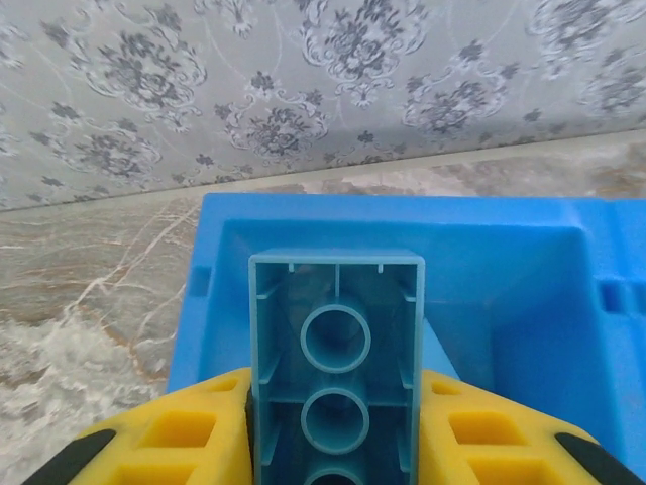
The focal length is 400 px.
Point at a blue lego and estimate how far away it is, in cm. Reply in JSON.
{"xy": [335, 411], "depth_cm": 8.3}
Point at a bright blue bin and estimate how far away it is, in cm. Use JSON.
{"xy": [535, 293], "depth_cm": 17.2}
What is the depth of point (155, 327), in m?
0.255
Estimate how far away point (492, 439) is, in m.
0.069
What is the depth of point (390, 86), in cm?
23.3
